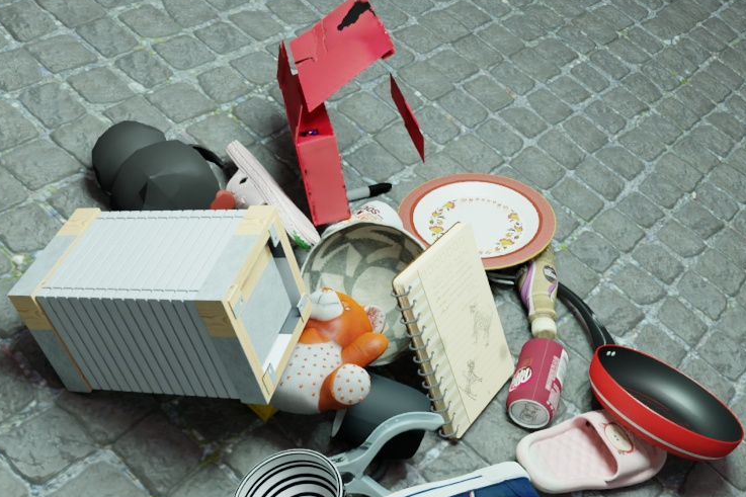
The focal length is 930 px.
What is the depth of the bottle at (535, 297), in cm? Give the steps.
Endpoints: (546, 246), (545, 338)
Physical size ≈ 12.9 cm
Apparent size = √((546 - 545)² + (338 - 246)²) = 92 px
Depth = focal length × physical size / apparent size = 930 × 12.9 / 92 = 130.4 cm
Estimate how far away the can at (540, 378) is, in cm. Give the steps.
Endpoints: (549, 338), (526, 429)
Physical size ≈ 12.0 cm
Apparent size = √((549 - 526)² + (429 - 338)²) = 94 px
Depth = focal length × physical size / apparent size = 930 × 12.0 / 94 = 118.7 cm
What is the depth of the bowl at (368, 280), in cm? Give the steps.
Endpoints: (374, 222), (374, 366)
Physical size ≈ 18.2 cm
Apparent size = 366 - 222 = 144 px
Depth = focal length × physical size / apparent size = 930 × 18.2 / 144 = 117.5 cm
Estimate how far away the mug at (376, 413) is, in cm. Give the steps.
Endpoints: (423, 392), (379, 471)
Physical size ≈ 10.4 cm
Apparent size = √((423 - 379)² + (471 - 392)²) = 90 px
Depth = focal length × physical size / apparent size = 930 × 10.4 / 90 = 107.5 cm
